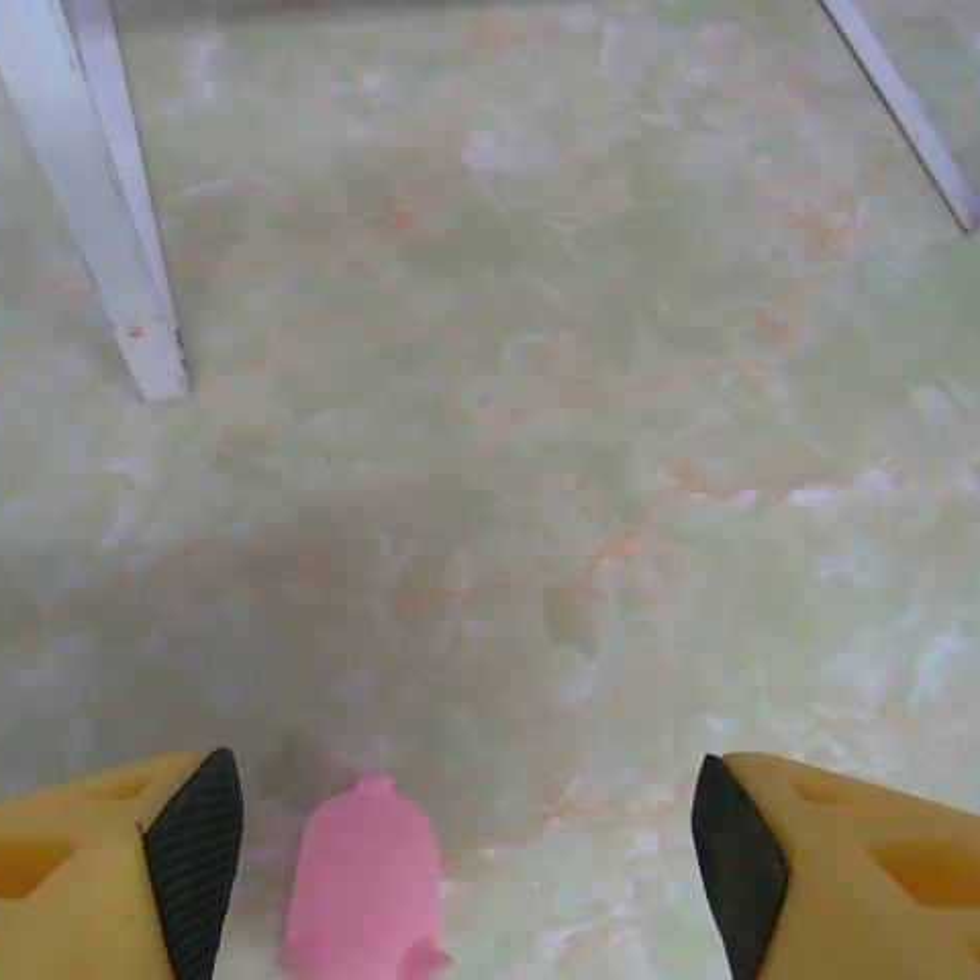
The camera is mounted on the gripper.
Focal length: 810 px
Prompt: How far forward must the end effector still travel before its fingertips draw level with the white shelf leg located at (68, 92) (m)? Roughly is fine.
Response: ~0.07 m.

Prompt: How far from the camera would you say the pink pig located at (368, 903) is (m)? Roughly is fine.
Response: ~0.15 m.

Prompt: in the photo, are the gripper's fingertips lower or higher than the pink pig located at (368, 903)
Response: Higher.

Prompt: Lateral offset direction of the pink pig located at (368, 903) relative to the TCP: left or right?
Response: Left.

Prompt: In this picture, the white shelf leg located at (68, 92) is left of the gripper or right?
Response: Left.

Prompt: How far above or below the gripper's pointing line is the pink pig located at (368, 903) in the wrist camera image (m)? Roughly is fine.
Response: 0.07 m down.

